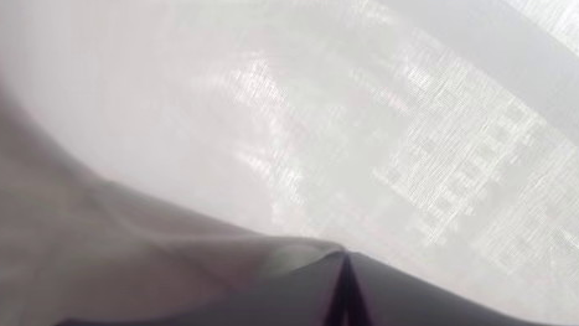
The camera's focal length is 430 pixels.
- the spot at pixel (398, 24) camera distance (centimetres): 33.3
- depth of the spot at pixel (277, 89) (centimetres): 38.2
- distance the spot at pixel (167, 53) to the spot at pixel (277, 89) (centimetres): 12.4
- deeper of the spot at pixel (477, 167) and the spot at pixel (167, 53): spot at pixel (167, 53)
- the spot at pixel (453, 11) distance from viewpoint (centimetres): 31.3
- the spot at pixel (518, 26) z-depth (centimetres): 29.3
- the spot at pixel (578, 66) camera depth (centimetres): 27.7
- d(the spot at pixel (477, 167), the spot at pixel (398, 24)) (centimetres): 13.8
